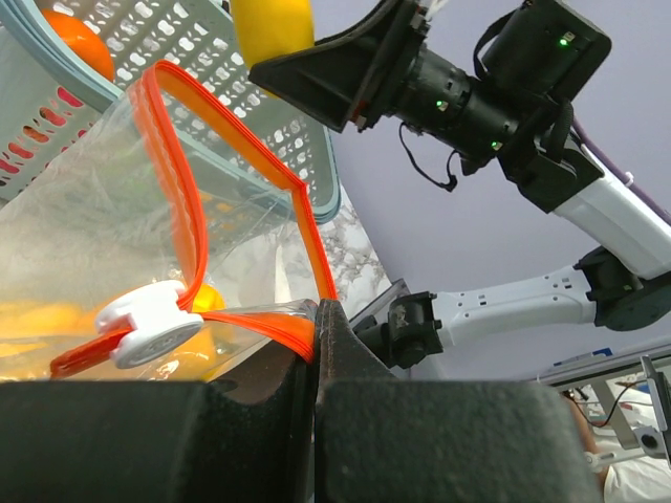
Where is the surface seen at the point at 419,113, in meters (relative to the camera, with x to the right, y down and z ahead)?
(0.063, -0.112, 0.321)

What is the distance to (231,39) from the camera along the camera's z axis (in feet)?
1.29

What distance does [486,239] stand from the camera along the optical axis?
0.81 metres

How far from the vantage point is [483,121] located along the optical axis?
321 mm

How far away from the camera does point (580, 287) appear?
1.633ft

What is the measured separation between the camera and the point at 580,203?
0.38m

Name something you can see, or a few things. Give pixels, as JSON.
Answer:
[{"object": "white slider", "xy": [152, 320]}]

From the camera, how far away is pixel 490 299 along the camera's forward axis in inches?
21.16

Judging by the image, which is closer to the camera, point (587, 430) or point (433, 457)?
point (433, 457)

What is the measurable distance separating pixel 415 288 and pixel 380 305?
15.1 centimetres

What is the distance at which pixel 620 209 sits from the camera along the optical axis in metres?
0.38

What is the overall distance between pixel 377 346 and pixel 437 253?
335mm

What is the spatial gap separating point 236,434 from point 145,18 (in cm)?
42.7

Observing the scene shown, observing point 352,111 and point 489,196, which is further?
point 489,196

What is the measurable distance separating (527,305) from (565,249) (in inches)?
12.17

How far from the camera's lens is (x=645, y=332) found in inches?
28.35

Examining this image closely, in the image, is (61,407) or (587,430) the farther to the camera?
(587,430)

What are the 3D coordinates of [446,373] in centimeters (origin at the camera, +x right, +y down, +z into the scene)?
(23.4, 25.5, 89.8)
